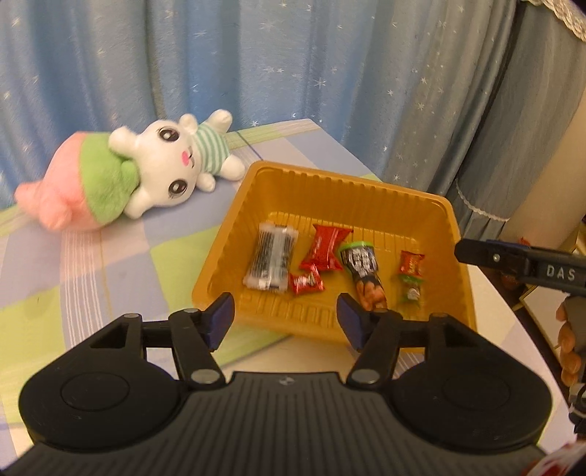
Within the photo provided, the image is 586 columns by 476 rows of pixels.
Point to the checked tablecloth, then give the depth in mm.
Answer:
(110,263), 305 mm

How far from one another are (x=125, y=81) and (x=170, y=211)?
0.257 m

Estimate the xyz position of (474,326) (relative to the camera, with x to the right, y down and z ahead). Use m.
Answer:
(0.186, 0.093, 0.211)

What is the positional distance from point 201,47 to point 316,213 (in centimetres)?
43.8

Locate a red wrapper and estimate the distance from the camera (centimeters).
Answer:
(325, 247), 30.9 centimeters

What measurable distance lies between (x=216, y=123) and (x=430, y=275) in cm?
36.7

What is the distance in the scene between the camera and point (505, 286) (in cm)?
114.6

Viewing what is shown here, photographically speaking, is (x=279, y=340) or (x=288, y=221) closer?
(x=279, y=340)

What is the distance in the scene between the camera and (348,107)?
76.7 centimetres

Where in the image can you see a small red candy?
(305, 283)

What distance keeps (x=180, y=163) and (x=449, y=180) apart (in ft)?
4.044

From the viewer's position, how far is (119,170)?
0.989ft

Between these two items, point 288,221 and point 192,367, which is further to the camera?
point 288,221

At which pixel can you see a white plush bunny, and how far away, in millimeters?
[179, 168], 338 millimeters

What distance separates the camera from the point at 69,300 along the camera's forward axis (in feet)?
0.859

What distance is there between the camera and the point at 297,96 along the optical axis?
58.2cm

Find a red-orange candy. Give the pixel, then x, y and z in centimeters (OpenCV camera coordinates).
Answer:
(412, 263), at (15.8, 4.0, 31.5)

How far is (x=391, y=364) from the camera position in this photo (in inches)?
2.55

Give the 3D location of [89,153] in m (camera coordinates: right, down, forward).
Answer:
(-0.252, -0.101, 0.275)

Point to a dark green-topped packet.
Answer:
(362, 268)

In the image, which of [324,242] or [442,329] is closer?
[442,329]

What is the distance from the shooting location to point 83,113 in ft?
1.427

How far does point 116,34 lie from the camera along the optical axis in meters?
0.289
